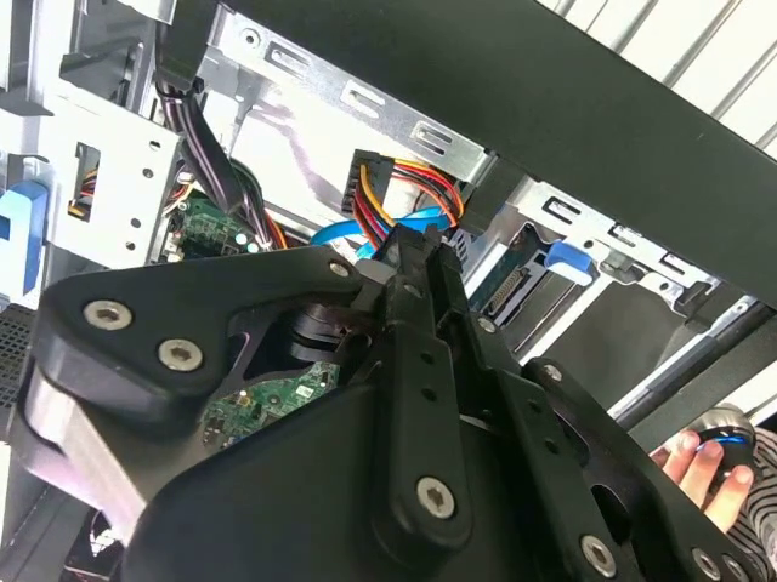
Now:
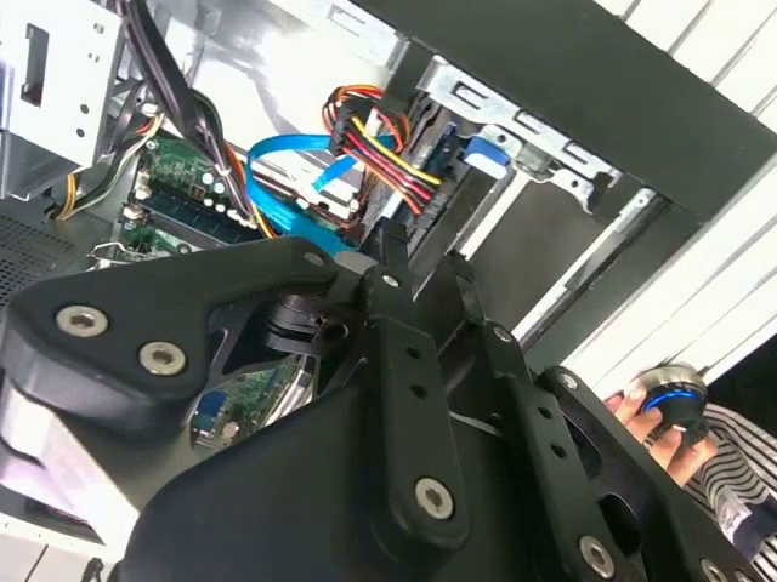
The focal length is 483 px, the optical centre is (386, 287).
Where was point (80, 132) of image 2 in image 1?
[131, 246]
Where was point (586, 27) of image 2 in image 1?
[703, 146]
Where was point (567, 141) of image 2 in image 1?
[665, 252]
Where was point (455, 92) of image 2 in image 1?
[547, 207]
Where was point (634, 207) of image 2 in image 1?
[731, 313]
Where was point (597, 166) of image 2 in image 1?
[695, 276]
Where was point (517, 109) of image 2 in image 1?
[613, 223]
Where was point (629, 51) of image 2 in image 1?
[748, 168]
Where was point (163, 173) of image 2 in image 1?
[194, 233]
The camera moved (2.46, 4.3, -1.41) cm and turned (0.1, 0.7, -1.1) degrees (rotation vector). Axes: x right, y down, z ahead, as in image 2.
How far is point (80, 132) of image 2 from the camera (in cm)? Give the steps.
In image 1: (131, 246)
Lens distortion: small
Without the rotation = (131, 246) rotated by (-0.1, -0.7, 1.1) degrees = (124, 242)
Parallax in y = 242 − 132 = 110 px
Pixels from centre = 242 − 287 = -45 px
Depth = (focal length × move down − pixels from centre × move ahead) ÷ parallax = (483 × 4.3 − (-45) × (-1.41)) ÷ 110 = (2076.9 − 63.45) ÷ 110 = 2013.45 ÷ 110 = 18.3 cm
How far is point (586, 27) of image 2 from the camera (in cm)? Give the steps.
In image 1: (703, 146)
Lens distortion: small
Without the rotation = (703, 146) rotated by (-0.1, -0.7, 1.1) degrees = (697, 154)
Parallax in y = 154 − 27 = 127 px
Pixels from centre = 154 − 287 = -133 px
Depth = (focal length × move down − pixels from centre × move ahead) ÷ parallax = (483 × 4.3 − (-133) × (-1.41)) ÷ 127 = (2076.9 − 187.53) ÷ 127 = 1889.37 ÷ 127 = 14.9 cm
